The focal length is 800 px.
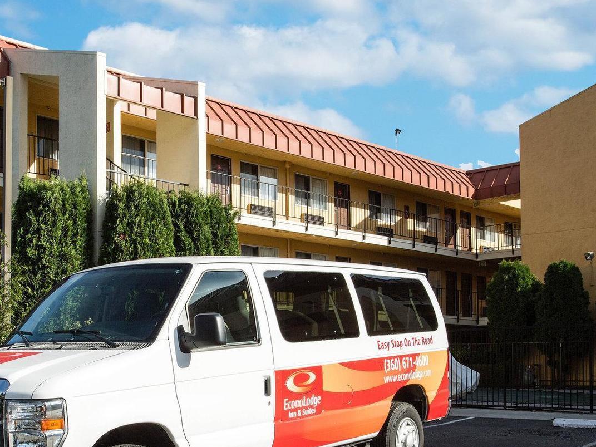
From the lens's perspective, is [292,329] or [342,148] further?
[342,148]

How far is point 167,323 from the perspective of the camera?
6.01 m

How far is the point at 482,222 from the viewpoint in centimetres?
4268

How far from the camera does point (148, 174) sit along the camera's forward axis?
84.0 ft

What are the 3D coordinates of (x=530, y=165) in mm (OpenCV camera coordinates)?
(8895, -2242, 32259)

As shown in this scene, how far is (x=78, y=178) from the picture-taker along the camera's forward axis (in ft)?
61.4

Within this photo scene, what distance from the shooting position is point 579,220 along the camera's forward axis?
30631 millimetres

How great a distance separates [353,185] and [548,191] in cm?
784

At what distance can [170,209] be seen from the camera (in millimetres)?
19537

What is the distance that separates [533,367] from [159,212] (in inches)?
421

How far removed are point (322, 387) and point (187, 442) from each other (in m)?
1.73

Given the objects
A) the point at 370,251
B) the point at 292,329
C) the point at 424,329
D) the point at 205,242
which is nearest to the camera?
the point at 292,329

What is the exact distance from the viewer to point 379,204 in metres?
36.3

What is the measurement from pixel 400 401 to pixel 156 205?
37.1 feet

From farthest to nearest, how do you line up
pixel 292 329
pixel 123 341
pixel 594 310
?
pixel 594 310 > pixel 292 329 > pixel 123 341

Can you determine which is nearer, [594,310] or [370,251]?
[594,310]

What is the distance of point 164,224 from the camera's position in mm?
19080

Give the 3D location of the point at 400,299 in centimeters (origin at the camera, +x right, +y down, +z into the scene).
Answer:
(109, 82, 878)

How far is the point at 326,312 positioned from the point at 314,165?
24762 mm

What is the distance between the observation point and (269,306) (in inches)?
272

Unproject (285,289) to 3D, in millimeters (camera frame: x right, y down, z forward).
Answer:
(-116, 599, 7249)

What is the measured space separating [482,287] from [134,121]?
23.5 metres

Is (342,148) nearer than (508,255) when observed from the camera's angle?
Yes
